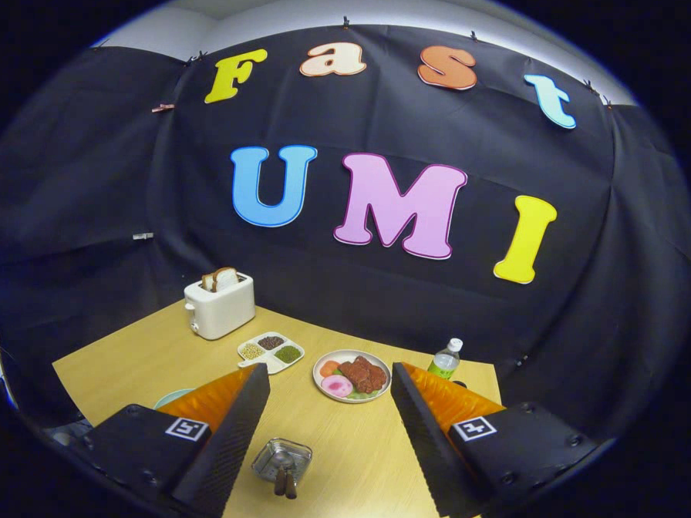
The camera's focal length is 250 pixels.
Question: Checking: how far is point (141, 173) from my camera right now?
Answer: Point (141, 173) is at a depth of 78.5 centimeters.

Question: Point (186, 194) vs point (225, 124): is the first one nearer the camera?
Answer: No.

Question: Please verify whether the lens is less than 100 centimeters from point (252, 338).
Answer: Yes.

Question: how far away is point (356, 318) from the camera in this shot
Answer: Judging by eye, point (356, 318) is 82.2 centimeters from the camera.

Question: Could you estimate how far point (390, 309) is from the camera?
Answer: Seen from the camera, point (390, 309) lies at a depth of 78.5 centimeters.

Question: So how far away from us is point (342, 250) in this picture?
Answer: Point (342, 250) is at a depth of 75.9 centimeters.

